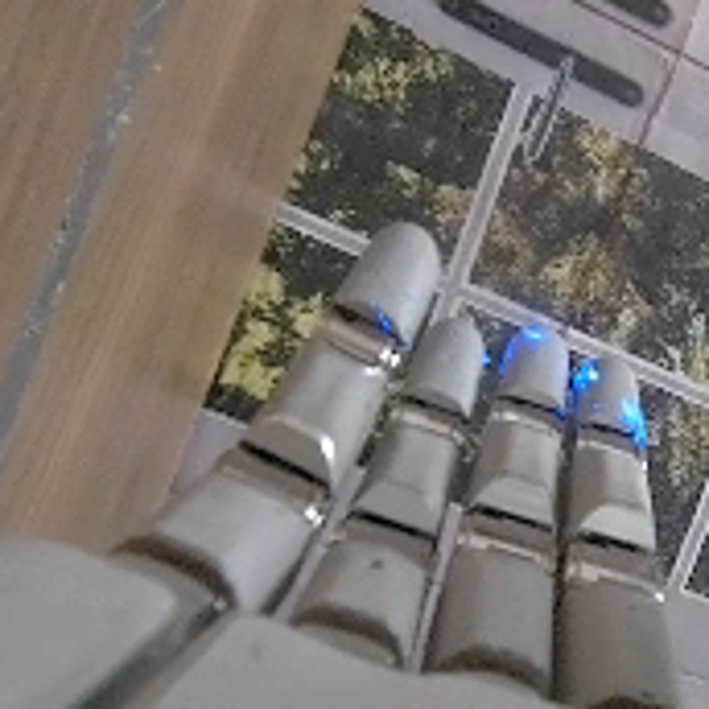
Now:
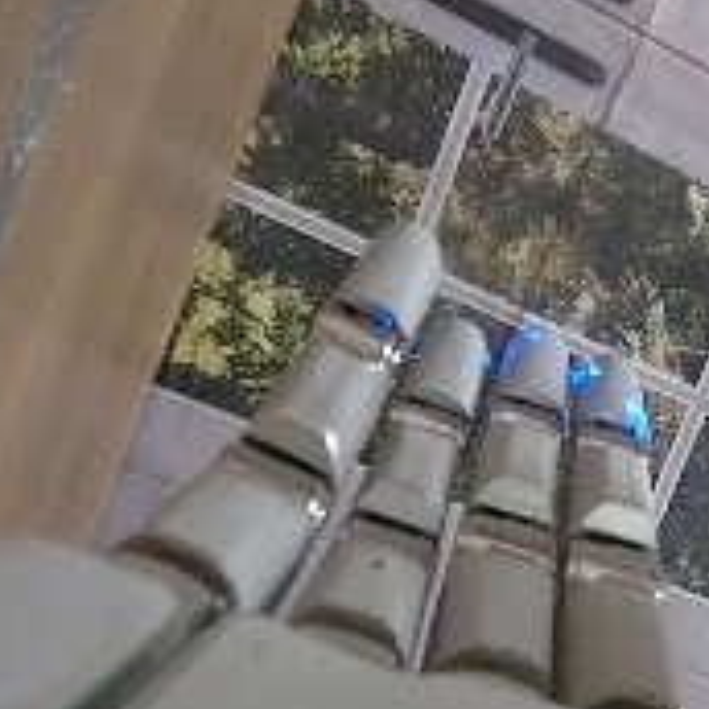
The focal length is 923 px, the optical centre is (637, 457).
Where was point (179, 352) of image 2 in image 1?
[227, 375]
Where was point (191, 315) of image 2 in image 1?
[240, 338]
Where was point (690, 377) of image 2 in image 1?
out of view
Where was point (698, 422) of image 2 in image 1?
out of view
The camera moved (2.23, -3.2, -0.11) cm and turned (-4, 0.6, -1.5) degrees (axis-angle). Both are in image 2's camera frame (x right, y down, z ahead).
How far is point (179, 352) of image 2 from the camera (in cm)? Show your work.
Match in image 1: (227, 375)
Lens distortion: small, but non-square pixels can throw off triangulation
Depth ≈ 52.3 cm
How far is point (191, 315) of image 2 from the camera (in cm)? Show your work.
Match in image 1: (240, 338)
Lens distortion: small, but non-square pixels can throw off triangulation
Depth ≈ 51.9 cm
